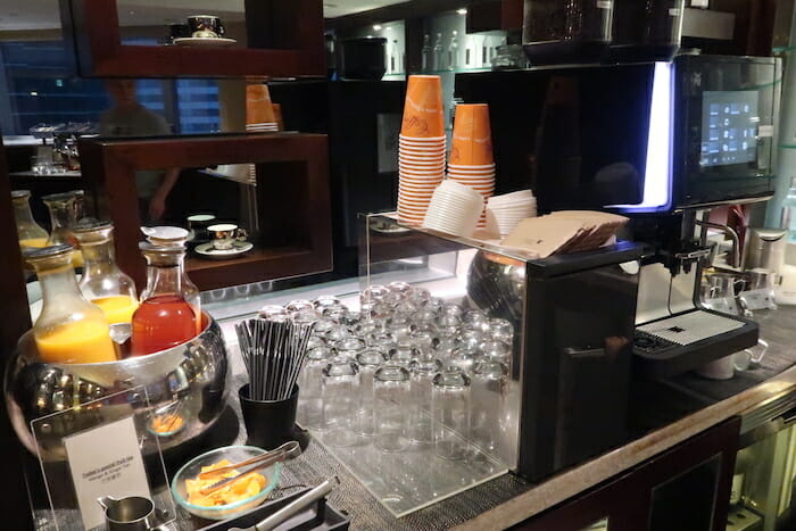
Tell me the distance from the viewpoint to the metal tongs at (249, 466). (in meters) 1.50 meters
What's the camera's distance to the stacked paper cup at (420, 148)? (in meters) 1.84 meters
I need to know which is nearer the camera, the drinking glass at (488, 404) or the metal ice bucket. The metal ice bucket
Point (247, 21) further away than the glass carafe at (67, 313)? Yes
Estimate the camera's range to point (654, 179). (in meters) 1.83 meters
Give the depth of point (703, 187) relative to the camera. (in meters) 1.87 meters
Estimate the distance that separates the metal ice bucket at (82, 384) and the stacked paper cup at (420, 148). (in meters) 0.75 meters
